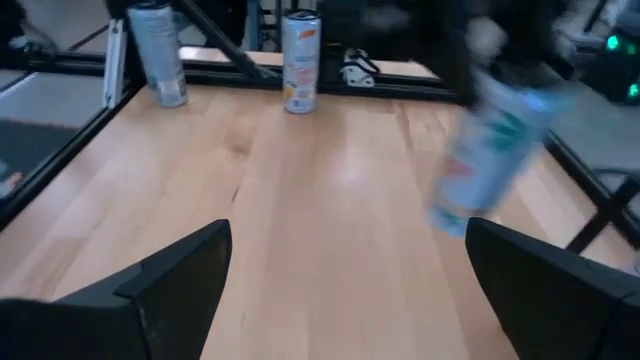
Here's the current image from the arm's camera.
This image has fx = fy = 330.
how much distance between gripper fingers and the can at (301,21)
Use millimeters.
Close to 440 millimeters.
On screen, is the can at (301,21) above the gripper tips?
Yes.
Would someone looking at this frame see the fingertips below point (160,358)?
No.
